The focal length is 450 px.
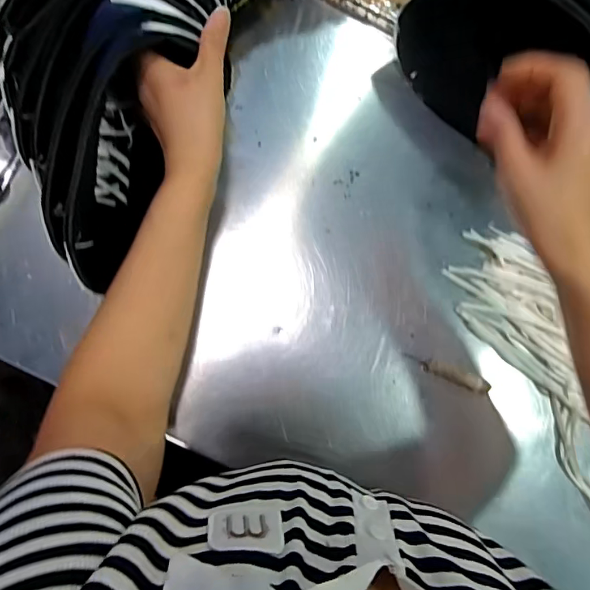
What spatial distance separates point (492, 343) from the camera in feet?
1.560

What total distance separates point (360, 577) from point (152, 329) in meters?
0.224

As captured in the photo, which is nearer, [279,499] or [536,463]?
[279,499]

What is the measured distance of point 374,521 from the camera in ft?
0.922

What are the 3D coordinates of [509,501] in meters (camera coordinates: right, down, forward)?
(0.223, 0.214, 0.466)

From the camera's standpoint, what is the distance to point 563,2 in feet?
1.237

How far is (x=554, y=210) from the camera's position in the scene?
0.292 meters

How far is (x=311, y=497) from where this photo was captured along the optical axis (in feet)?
0.916

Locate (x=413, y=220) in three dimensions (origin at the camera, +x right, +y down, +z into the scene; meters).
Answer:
(0.127, -0.080, 0.485)

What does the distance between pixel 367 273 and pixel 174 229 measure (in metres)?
0.212

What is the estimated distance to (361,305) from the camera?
0.471 meters

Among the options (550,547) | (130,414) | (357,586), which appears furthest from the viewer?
(550,547)

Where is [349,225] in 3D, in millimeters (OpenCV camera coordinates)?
(57, -73, 475)

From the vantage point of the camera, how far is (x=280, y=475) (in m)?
0.296

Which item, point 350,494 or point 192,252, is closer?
point 350,494

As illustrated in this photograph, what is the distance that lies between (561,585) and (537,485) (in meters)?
0.091

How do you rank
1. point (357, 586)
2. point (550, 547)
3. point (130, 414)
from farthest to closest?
point (550, 547), point (130, 414), point (357, 586)

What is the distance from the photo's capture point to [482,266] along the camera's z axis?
48.1 cm

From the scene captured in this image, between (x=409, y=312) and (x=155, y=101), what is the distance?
308 mm

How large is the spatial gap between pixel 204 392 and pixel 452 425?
26.6 cm

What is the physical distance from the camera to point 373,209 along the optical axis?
483 millimetres

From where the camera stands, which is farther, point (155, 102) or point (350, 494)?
point (155, 102)

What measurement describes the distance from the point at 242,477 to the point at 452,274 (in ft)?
1.008
